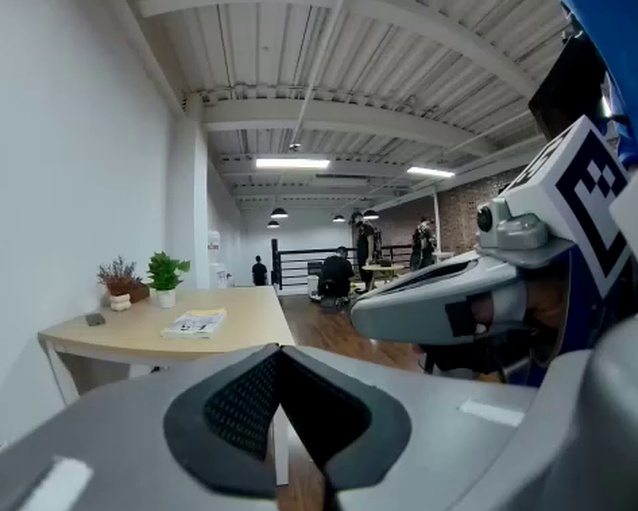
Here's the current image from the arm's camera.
Which is farther out, the book at (198, 325) or pixel (323, 73)?
Answer: pixel (323, 73)
Which is farther out, pixel (362, 185) or pixel (101, 209)?
Answer: pixel (362, 185)
Which is farther out, pixel (270, 119) or pixel (333, 136)?
Answer: pixel (333, 136)
Which is farther out, pixel (354, 186) or pixel (263, 86)?
Answer: pixel (354, 186)
